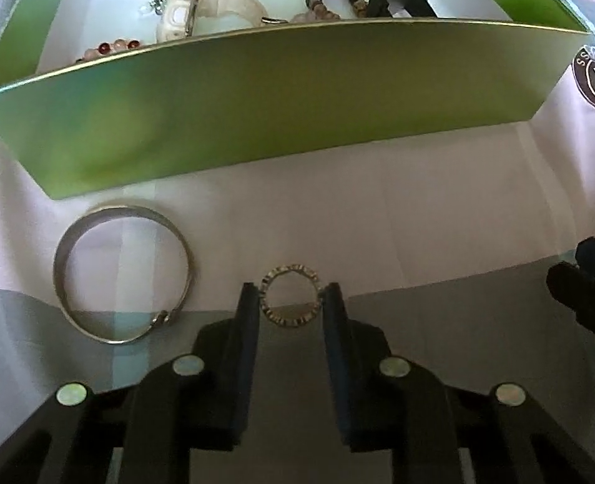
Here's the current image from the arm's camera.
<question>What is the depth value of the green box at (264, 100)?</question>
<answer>13.5 cm</answer>
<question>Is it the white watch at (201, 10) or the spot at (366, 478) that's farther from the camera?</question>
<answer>the white watch at (201, 10)</answer>
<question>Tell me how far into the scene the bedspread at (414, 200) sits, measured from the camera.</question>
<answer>17.0 cm</answer>
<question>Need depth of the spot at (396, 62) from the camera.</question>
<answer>13.1 cm</answer>
